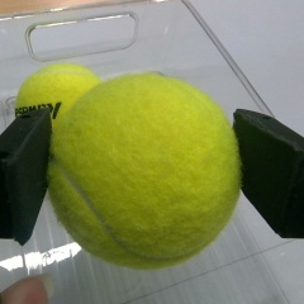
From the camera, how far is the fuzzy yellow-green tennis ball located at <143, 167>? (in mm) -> It's about 82 millimetres away.
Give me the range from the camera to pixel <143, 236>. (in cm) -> Pixel <143, 236> sits about 8 centimetres away.
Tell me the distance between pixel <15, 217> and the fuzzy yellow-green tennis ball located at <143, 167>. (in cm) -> Looks like 4 centimetres.
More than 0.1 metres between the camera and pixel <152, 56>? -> yes
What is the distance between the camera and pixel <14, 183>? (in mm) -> Looks like 73 millimetres.
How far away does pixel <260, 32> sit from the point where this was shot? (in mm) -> I'd say 327 millimetres.
